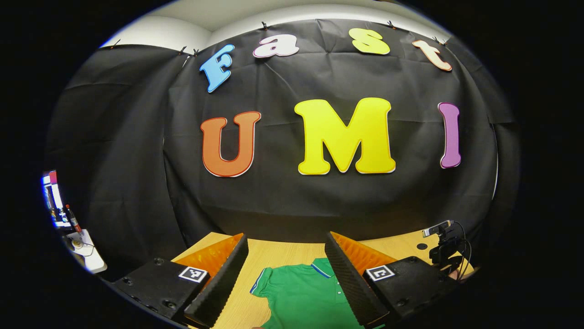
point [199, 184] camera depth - 0.562 m
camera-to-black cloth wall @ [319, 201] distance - 0.483 m
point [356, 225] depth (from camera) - 0.472 m
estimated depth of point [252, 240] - 0.538 m
